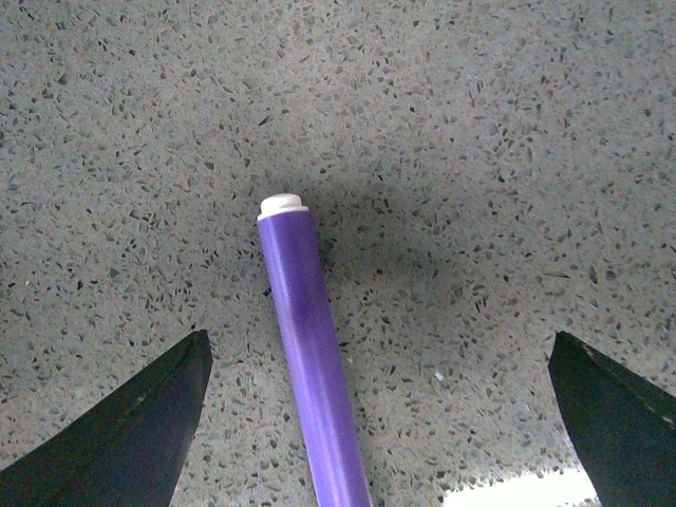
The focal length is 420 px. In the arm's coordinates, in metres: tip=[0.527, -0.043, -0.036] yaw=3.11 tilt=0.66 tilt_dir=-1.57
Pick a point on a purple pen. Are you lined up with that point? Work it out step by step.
Purple pen: pixel (287, 231)
Going straight down, the gripper lands at: (366, 340)
Gap right in the image ≈ -0.024 m
Gap up in the image ≈ 0.031 m
Image right, in the arm's axes = (cos(yaw), sin(yaw)) = (cos(3.11), sin(3.11)) = (-1.000, 0.032)
Image up, in the arm's axes = (-sin(yaw), cos(yaw)) = (-0.032, -1.000)
Move = gap right · image right + gap up · image up = -0.024 · (-1.000, 0.032) + 0.031 · (-0.032, -1.000) = (0.023, -0.032) m
New position = tip + move = (0.527, -0.043) + (0.023, -0.032) = (0.550, -0.075) m
Distance to move = √(0.023² + (-0.032)²) = 0.039 m
Lined up (within 0.02 m)? 0.039 ≥ 0.02, so no
